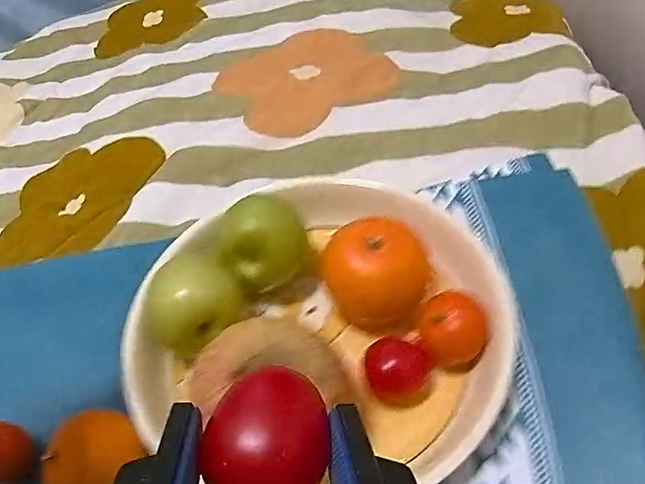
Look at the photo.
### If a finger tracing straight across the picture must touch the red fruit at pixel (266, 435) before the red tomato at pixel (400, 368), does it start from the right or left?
Left.

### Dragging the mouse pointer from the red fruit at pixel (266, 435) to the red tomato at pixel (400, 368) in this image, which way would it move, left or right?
Right.

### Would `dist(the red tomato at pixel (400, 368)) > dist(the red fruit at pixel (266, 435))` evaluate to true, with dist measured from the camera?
Yes.

